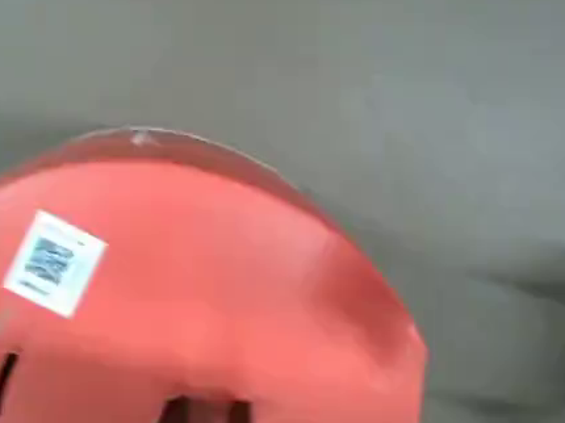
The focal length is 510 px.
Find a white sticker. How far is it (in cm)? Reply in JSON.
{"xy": [58, 255], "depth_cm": 14.4}
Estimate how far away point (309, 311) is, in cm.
15.3
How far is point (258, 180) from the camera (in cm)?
15.5
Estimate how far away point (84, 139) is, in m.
0.206
